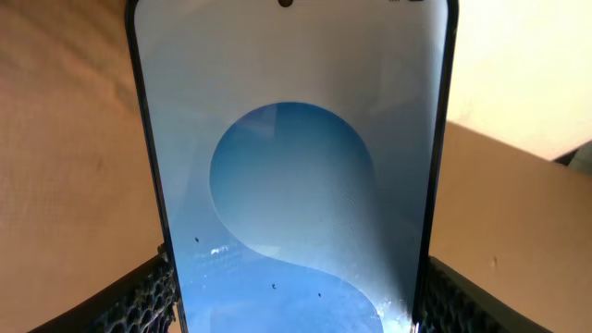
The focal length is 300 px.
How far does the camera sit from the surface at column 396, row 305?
8.7 cm
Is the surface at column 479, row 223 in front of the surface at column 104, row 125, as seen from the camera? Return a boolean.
false
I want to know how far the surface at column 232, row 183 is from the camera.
7.8 cm
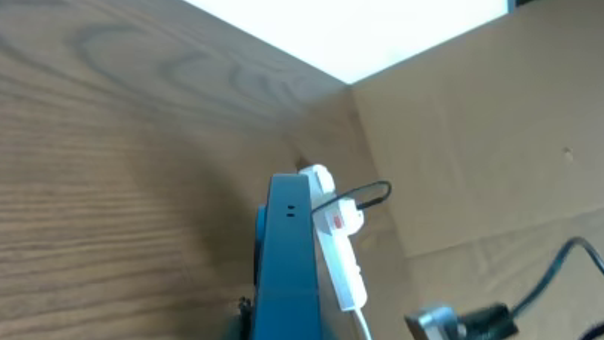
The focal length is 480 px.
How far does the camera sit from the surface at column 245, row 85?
63.7 cm
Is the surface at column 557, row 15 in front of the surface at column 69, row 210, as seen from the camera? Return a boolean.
false
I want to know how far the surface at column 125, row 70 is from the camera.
42.2 cm
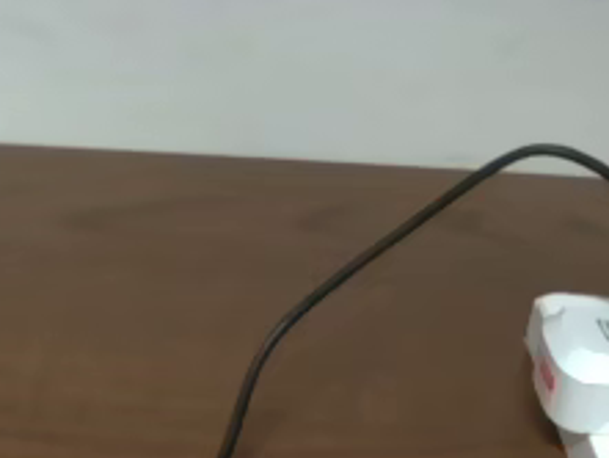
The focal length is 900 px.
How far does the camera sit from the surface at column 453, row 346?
42.2 cm
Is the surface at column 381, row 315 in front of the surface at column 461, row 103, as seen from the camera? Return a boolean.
true
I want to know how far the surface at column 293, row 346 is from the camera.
42.0 cm
